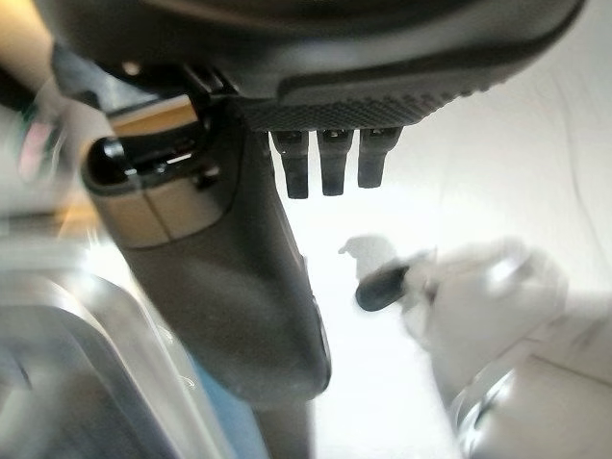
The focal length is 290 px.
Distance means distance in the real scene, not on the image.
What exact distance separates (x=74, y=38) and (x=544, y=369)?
236 mm

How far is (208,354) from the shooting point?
85mm

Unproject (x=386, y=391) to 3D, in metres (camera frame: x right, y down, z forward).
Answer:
(0.167, 0.337, 0.597)

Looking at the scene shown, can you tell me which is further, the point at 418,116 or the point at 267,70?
the point at 418,116

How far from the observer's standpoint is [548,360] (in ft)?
0.548

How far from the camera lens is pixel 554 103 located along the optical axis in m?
0.597

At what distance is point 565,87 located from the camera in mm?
594

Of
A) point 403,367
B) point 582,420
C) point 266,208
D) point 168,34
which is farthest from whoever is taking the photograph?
point 403,367

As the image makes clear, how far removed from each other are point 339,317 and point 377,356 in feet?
0.367

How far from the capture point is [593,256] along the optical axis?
0.577 metres

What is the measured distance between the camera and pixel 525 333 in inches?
7.57

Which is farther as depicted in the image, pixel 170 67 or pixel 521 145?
pixel 521 145

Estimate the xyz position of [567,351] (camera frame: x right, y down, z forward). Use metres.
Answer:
(0.152, 0.071, 0.167)

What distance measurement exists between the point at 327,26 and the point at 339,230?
57.4cm

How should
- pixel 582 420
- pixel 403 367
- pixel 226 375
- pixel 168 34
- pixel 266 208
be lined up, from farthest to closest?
pixel 403 367 > pixel 582 420 > pixel 226 375 > pixel 266 208 > pixel 168 34

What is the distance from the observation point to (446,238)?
595 millimetres

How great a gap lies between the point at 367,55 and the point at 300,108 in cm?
1.8

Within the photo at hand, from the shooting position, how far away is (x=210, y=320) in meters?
0.075

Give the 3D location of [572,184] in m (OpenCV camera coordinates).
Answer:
(0.533, -0.090, 0.589)

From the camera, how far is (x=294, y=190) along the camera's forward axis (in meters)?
0.158

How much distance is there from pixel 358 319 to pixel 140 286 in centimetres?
58.2

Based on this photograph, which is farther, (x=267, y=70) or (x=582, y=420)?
(x=582, y=420)

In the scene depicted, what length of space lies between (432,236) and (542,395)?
18.13 inches
